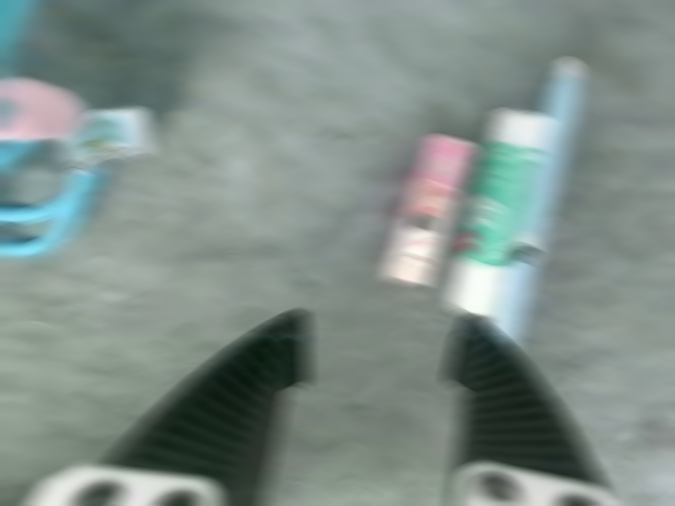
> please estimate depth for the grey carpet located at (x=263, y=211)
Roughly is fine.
around 200 mm
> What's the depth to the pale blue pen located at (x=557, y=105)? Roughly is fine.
around 188 mm
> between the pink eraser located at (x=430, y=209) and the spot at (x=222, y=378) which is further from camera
the pink eraser located at (x=430, y=209)
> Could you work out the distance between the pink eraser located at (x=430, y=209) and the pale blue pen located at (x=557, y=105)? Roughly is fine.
around 64 mm
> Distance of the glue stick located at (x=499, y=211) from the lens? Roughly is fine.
around 187 mm
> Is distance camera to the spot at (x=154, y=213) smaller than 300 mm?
yes
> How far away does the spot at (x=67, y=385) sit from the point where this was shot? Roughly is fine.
around 217 mm
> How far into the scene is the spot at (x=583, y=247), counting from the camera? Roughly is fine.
around 213 mm
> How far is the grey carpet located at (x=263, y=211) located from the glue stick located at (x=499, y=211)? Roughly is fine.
around 96 mm
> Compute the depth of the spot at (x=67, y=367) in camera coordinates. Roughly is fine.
around 214 mm
